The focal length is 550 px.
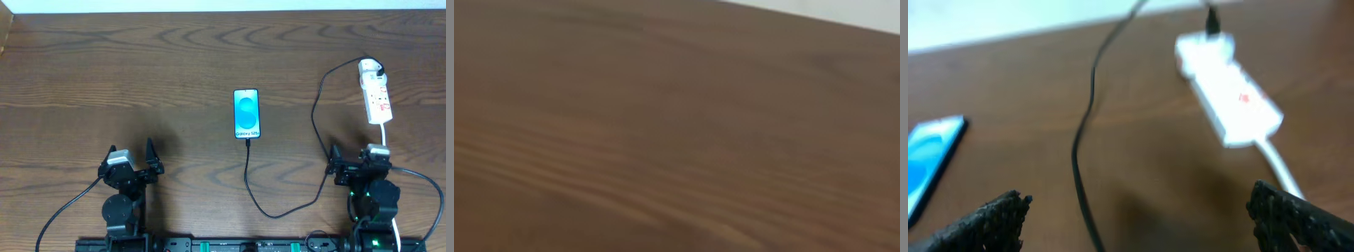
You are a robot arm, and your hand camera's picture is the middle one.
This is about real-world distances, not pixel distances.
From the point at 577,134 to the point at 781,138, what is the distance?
14.7 centimetres

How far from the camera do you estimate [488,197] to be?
350 millimetres

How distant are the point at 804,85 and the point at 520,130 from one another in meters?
0.23

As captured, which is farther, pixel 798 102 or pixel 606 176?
pixel 798 102

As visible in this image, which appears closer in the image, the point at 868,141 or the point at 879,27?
the point at 868,141

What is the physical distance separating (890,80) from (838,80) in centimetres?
5.3

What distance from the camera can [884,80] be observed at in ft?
1.61

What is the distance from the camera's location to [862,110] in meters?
0.45

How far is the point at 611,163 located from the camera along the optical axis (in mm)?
380

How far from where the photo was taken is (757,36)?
549 mm

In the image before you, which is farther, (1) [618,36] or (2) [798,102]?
(1) [618,36]

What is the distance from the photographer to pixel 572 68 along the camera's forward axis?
18.89 inches

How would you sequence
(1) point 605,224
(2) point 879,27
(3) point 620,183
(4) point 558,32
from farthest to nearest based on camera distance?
1. (2) point 879,27
2. (4) point 558,32
3. (3) point 620,183
4. (1) point 605,224

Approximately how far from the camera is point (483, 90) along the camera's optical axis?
0.45 metres

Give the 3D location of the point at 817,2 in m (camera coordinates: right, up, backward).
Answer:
(0.155, 0.135, -0.583)

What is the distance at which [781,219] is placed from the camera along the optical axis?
13.39 inches

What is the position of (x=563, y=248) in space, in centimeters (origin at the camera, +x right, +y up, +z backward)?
(-6.1, -6.7, -31.9)

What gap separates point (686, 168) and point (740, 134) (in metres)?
0.06

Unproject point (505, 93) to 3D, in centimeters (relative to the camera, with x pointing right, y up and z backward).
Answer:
(-12.9, 2.5, -44.3)

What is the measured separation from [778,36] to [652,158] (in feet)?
0.77

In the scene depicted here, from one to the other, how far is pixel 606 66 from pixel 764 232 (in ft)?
0.73

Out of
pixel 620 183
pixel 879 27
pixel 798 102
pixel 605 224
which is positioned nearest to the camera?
pixel 605 224

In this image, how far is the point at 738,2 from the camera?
61.4cm
